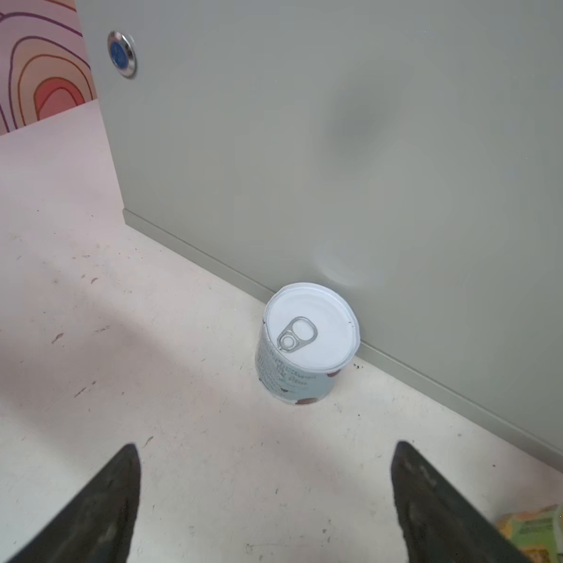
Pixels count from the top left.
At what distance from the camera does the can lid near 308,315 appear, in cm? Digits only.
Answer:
24.6
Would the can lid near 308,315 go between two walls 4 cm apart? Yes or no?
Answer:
no
